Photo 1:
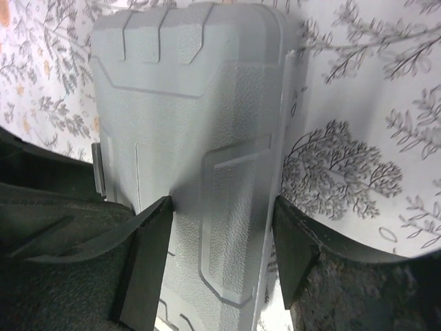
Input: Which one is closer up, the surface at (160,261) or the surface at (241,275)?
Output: the surface at (160,261)
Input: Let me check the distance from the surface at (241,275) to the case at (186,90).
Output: 97 mm
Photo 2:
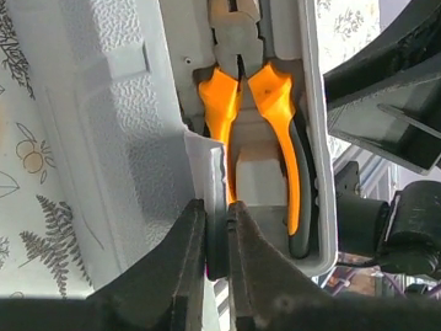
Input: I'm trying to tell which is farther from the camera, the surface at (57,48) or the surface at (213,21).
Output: the surface at (213,21)
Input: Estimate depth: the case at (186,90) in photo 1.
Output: 123 mm
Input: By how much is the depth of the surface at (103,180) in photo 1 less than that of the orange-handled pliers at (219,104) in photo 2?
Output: 44 mm
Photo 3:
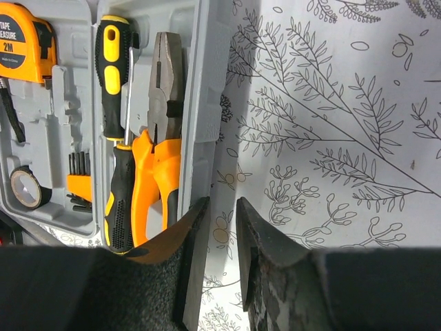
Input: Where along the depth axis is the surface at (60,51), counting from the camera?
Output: 227 mm
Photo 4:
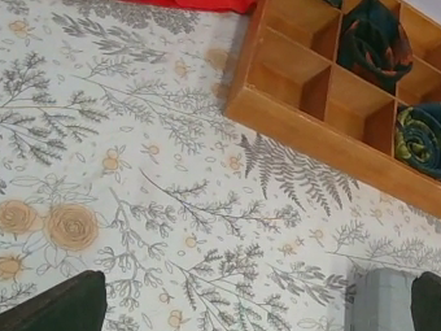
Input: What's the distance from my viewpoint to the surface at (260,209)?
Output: 472 mm
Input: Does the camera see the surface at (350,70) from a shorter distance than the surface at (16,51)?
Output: no
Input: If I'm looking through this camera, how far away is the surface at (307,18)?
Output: 583 mm
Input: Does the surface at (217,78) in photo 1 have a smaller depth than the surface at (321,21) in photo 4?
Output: yes
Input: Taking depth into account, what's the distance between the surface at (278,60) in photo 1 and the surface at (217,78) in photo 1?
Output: 25 mm
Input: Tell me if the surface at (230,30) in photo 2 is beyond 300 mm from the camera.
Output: no
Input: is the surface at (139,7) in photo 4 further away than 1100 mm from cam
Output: no
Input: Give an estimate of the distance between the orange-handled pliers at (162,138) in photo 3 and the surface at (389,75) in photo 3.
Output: 121 mm
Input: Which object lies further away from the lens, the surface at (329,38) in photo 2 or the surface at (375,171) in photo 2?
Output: the surface at (375,171) in photo 2
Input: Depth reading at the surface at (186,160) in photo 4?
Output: 464 mm
